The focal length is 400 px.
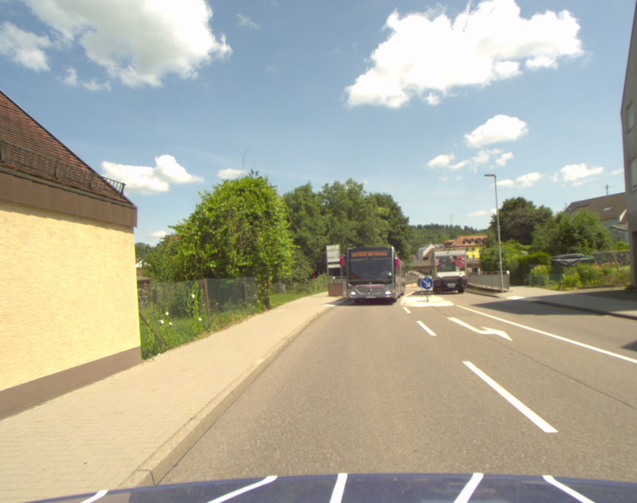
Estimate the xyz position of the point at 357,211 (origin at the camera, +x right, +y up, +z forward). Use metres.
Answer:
(5.36, 5.22, 53.42)

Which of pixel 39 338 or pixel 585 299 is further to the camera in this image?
pixel 585 299

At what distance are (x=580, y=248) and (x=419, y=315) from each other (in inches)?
1078

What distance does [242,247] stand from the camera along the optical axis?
16148 millimetres

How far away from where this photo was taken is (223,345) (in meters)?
9.03

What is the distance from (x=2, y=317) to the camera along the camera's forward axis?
14.4ft

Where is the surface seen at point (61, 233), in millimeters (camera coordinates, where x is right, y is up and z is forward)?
(-3234, 211, 5324)

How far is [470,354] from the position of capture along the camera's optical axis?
7.75 meters

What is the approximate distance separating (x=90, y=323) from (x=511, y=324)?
35.8ft

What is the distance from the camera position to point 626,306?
13744 millimetres

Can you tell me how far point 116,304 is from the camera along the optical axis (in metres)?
6.28

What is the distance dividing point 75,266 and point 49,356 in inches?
47.3

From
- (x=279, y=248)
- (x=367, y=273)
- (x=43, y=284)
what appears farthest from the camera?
(x=367, y=273)

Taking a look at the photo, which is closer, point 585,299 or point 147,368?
point 147,368

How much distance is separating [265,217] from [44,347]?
1218 centimetres

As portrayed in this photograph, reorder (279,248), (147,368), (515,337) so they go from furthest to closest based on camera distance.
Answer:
1. (279,248)
2. (515,337)
3. (147,368)

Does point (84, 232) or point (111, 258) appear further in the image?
point (111, 258)

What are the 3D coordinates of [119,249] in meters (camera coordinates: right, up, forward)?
(-3.10, 0.01, 6.52)

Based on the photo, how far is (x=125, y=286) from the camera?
6577 millimetres

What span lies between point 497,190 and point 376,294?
11873 mm

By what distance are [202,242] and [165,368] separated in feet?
34.0

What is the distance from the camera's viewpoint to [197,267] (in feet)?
53.4

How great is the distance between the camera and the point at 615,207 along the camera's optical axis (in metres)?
62.7
